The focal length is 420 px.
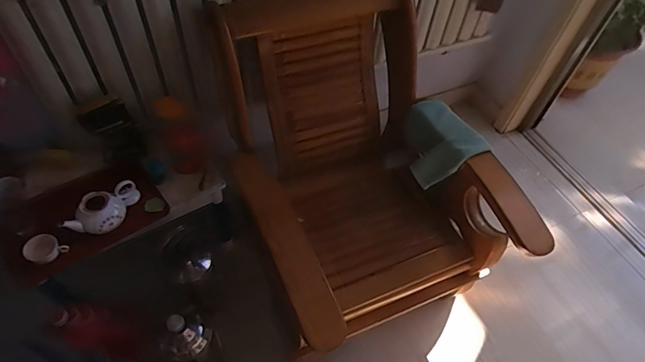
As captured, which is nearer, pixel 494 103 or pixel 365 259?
pixel 365 259

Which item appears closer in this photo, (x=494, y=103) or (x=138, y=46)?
(x=138, y=46)

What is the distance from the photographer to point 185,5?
1.212 meters

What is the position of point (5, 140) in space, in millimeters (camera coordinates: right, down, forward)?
(-905, -115, 1208)

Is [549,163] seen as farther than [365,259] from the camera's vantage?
Yes

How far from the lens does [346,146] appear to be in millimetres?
1499

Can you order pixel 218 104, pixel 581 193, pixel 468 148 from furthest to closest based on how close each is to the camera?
pixel 581 193 > pixel 218 104 > pixel 468 148

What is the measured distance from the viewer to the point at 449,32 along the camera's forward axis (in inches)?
69.35

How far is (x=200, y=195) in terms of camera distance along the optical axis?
1.331 meters

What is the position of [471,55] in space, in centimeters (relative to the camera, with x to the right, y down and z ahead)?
(70.6, -59.2, 199.7)

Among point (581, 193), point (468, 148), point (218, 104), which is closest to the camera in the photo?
point (468, 148)

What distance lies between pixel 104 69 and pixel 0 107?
301mm

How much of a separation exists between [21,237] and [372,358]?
113.6cm

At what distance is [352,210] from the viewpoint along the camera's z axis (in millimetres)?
1436

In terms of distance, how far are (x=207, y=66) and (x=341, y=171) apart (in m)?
0.565

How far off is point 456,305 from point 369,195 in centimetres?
53.0

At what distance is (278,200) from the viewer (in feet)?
4.179

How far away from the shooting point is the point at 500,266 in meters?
1.720

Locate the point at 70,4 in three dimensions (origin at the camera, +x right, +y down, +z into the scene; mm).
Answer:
(-635, -445, 1065)

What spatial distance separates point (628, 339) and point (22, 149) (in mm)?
2176

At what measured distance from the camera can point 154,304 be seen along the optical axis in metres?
1.221

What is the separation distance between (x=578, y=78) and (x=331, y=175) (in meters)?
1.662

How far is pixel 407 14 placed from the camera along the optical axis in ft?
4.401
